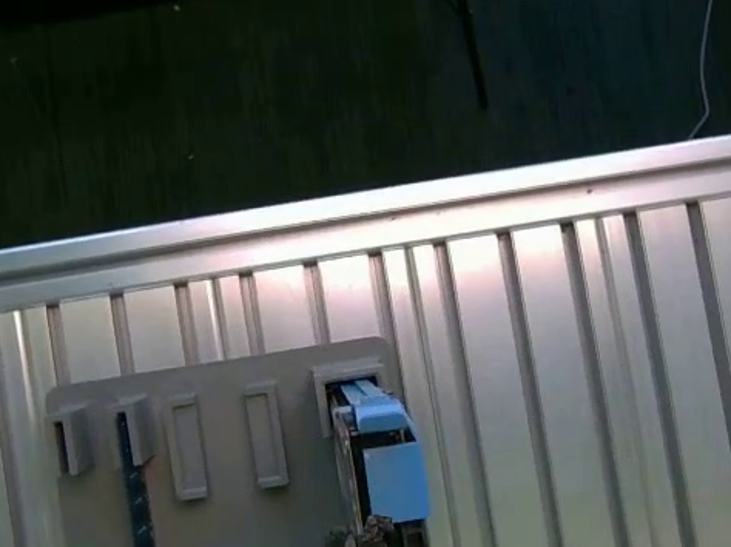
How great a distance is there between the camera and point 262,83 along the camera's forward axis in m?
1.203

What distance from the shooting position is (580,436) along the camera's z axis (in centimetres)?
37.3

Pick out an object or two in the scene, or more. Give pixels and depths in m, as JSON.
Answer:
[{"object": "floor", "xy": [212, 79], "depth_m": 1.195}]

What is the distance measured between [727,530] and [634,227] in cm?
19.1

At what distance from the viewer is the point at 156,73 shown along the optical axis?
1188 millimetres

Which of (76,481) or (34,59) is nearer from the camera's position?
(76,481)

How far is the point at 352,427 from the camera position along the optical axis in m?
0.216

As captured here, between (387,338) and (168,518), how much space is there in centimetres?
16.7

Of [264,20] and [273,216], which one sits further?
[264,20]

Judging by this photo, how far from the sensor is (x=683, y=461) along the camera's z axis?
37.6cm

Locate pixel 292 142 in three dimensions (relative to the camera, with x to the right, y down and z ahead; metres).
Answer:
(-0.144, -0.255, 1.197)

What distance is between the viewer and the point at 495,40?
1.262 metres

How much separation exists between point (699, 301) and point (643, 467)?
0.107m

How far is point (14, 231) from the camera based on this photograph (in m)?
1.140

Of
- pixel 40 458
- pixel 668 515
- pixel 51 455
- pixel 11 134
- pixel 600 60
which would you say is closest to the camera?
pixel 51 455

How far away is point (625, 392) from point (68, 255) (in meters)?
0.346

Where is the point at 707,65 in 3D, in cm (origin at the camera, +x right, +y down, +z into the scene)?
(69.4, -42.3, 131.0)

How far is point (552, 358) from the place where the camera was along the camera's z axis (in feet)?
1.232
